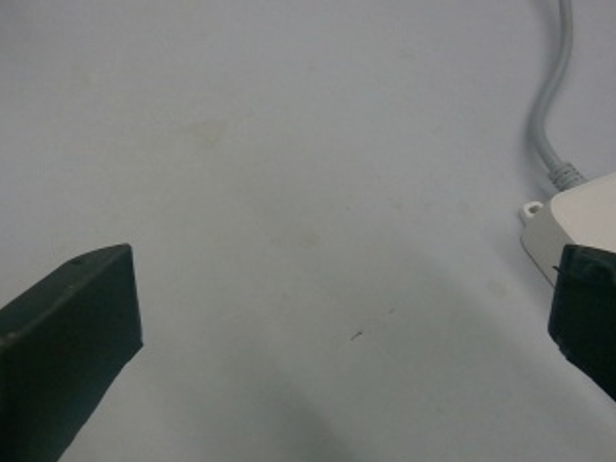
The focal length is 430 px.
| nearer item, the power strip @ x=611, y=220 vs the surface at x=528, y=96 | the power strip @ x=611, y=220 |
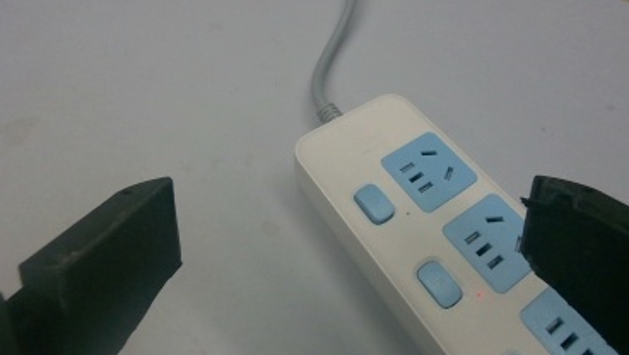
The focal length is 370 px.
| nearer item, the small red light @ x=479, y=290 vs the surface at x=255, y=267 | the small red light @ x=479, y=290 |
